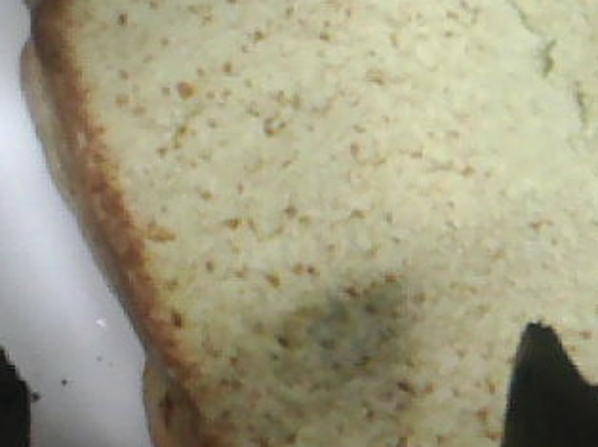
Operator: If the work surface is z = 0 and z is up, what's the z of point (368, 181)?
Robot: 4.0 cm.
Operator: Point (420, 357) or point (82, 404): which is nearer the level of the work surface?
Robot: Point (82, 404).
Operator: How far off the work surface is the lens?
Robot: 18.2 cm.
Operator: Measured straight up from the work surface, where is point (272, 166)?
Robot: 3.9 cm.
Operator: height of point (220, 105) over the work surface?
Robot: 3.9 cm.
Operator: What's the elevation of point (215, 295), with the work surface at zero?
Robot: 3.9 cm.
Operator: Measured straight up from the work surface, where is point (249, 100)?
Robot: 3.9 cm.
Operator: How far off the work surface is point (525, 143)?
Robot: 3.9 cm.
